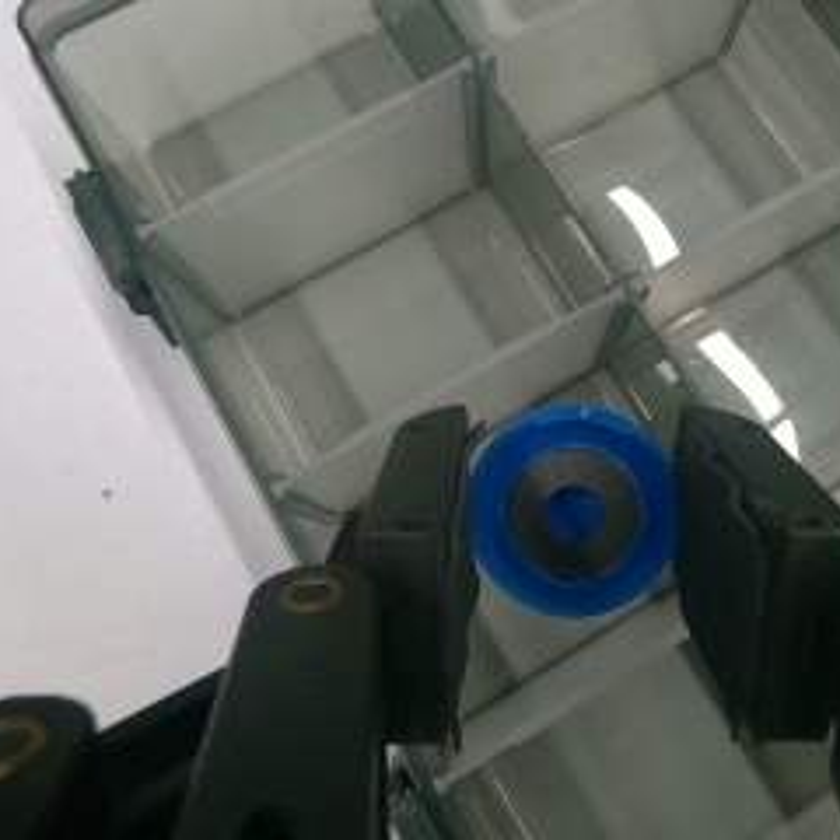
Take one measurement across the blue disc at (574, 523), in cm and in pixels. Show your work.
Actual size ≈ 2.5 cm
Opposite edges: (574, 407), (574, 614)
Size in the image = 614 - 407 = 207 px
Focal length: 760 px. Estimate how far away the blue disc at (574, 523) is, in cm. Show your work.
Distance = focal length × actual size / size in the image = 760 × 2.5 / 207 = 9.2 cm
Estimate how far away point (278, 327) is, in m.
0.161
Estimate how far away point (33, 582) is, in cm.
15.2
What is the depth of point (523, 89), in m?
0.143
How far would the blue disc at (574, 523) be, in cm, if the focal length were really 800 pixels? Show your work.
Distance = focal length × actual size / size in the image = 800 × 2.5 / 207 = 9.7 cm
